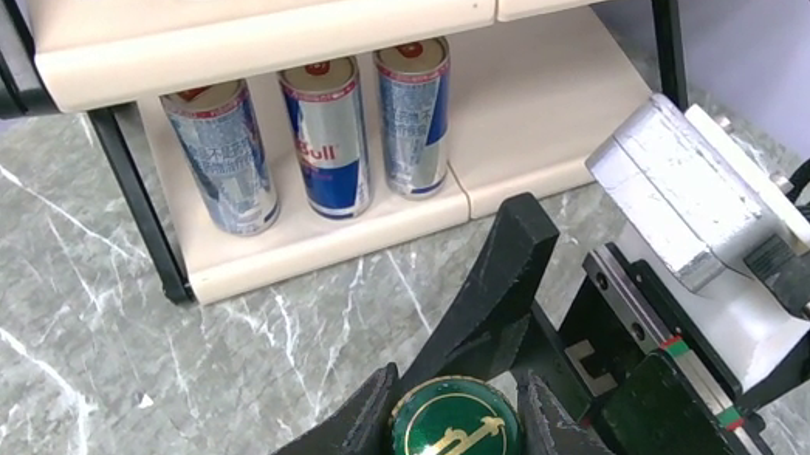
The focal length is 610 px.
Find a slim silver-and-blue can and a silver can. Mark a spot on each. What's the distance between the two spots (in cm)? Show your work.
Slim silver-and-blue can: at (324, 101), depth ≈ 38.3 cm
Silver can: at (214, 118), depth ≈ 36.8 cm
Offset across the image ≈ 6.5 cm
Depth offset = 38.3 - 36.8 = 1.5 cm
Straight-line distance = √(offset across the image² + depth offset²) = √(6.5² + 1.5²) = 6.7 cm
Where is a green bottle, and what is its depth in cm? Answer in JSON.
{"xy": [457, 443], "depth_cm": 9.8}
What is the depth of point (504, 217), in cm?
19.1
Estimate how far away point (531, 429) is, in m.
0.12
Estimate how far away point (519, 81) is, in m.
0.59
